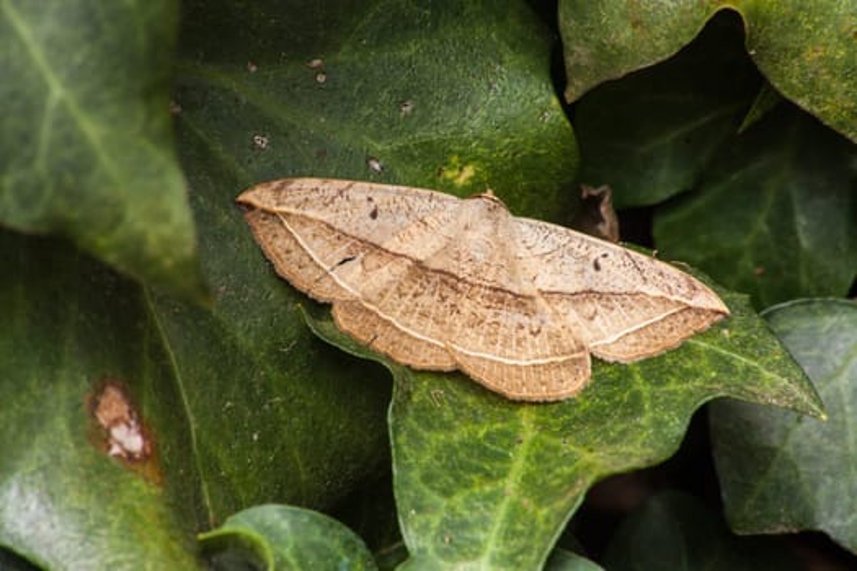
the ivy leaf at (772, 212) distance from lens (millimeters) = 159
